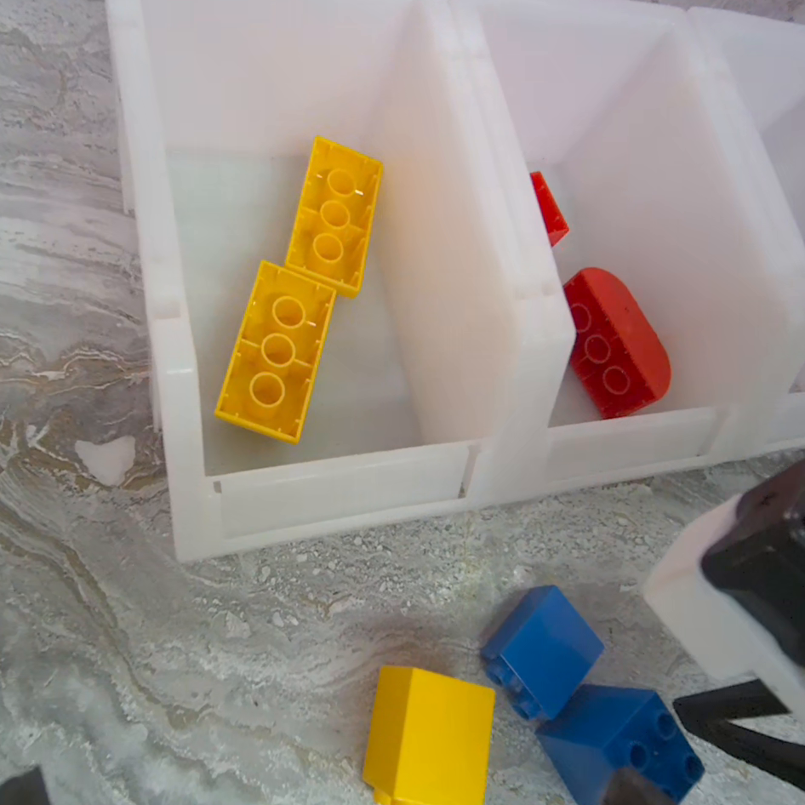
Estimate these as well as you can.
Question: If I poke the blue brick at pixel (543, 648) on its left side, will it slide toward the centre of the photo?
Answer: no

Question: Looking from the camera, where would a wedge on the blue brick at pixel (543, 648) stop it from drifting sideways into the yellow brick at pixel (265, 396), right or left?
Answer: left

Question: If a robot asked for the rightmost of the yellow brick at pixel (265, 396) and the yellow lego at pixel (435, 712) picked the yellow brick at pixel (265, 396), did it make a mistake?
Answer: yes

